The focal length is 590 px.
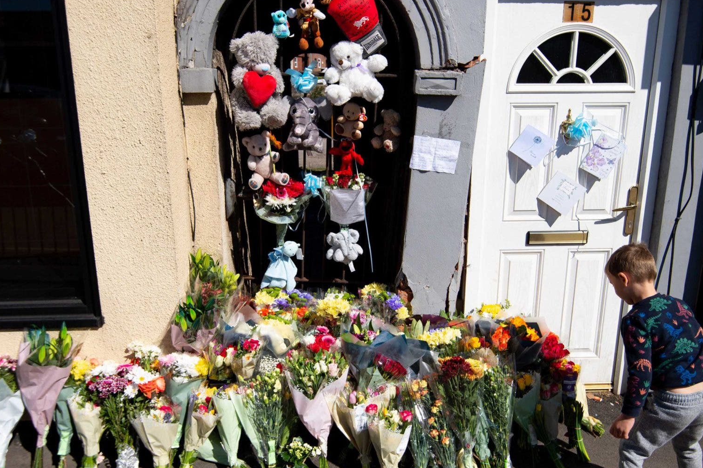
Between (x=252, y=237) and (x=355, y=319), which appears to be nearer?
(x=355, y=319)

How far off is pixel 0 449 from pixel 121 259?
1.20 m

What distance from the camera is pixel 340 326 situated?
3568 millimetres

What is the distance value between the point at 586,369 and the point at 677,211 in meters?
1.25

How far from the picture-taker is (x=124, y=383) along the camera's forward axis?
315 cm

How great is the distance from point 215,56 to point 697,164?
3.13 meters

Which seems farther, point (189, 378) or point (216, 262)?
point (216, 262)

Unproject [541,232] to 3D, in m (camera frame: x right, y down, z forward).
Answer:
(1.28, -0.01, 3.98)

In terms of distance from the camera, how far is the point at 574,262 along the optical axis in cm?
405

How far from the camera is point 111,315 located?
3.60 metres

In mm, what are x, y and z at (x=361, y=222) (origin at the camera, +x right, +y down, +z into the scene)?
(75, -84, 4179)

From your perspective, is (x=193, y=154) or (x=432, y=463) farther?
(x=193, y=154)

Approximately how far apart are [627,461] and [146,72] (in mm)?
3211

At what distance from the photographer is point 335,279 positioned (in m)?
4.19

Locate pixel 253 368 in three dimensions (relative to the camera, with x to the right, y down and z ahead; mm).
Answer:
(-545, 745, 3296)

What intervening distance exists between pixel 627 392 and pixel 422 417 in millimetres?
984

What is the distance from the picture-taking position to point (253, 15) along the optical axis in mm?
3698

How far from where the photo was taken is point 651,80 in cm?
376

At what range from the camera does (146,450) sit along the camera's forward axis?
345cm

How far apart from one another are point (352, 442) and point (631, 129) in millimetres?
2632

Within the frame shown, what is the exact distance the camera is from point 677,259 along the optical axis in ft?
12.8
